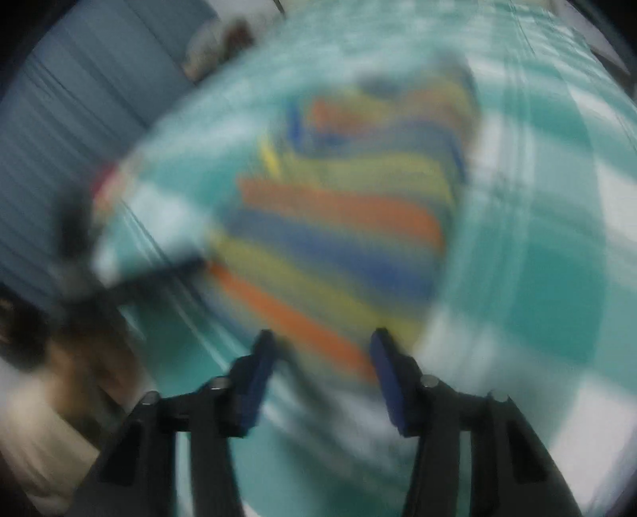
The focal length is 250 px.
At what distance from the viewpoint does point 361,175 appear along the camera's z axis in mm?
158

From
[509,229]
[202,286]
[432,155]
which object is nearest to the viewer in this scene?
[509,229]

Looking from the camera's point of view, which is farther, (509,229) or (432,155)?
(432,155)

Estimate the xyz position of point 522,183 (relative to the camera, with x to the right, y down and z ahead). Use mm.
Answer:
(123, -55, 105)

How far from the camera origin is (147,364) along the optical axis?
174mm

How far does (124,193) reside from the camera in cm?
55.0

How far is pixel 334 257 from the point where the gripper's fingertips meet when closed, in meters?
0.047

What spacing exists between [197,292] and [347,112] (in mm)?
217

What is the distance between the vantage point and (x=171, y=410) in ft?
0.203

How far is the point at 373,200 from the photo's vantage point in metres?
0.146

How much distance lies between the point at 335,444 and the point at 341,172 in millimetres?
171

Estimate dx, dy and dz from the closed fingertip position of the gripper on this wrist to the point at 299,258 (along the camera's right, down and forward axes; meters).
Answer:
(-0.015, -0.045, 0.021)

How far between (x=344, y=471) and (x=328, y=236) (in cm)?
13.0

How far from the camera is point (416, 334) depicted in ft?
0.342

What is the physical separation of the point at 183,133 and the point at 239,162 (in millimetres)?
442

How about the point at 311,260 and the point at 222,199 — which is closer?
the point at 311,260

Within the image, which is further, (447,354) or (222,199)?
(222,199)

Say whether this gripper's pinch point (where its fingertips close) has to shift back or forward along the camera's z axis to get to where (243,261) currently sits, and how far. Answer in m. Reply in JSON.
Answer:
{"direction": "forward", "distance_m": 0.041}

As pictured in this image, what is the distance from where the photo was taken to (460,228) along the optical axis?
0.115 metres

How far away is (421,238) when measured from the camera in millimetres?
123

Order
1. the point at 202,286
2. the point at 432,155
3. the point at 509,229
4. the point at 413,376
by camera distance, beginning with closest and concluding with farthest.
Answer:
1. the point at 413,376
2. the point at 509,229
3. the point at 432,155
4. the point at 202,286

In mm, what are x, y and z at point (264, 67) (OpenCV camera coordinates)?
(-176, -618, 521)

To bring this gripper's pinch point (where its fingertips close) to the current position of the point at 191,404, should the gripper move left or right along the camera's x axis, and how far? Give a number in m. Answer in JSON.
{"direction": "left", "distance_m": 0.045}

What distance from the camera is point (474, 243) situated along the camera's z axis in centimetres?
10.9

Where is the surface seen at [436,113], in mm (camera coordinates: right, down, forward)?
(94, -131, 153)

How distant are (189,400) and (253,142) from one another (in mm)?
280

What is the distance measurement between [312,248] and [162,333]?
15.8cm
